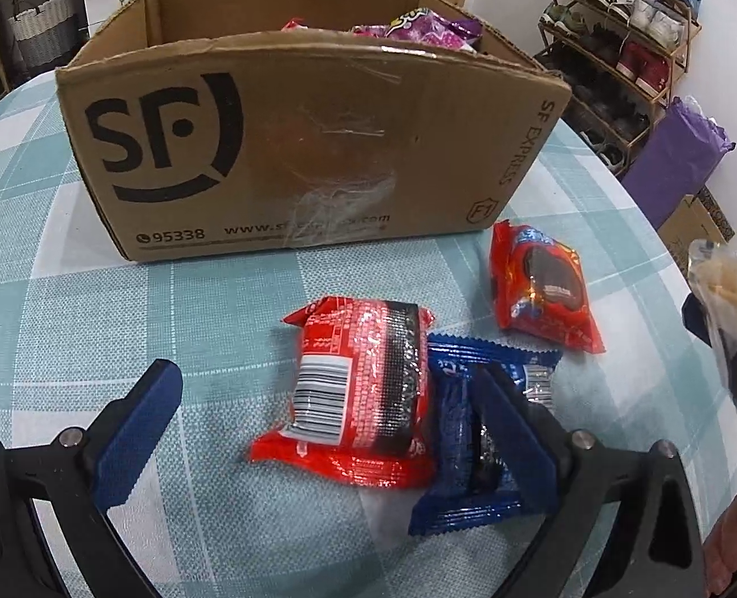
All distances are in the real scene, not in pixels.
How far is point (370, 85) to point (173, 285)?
Somewhere around 123 millimetres.
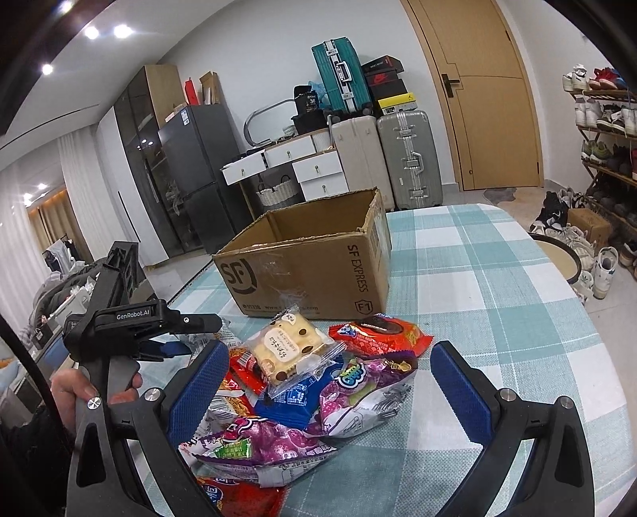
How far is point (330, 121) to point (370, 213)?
Somewhere around 1613 millimetres.
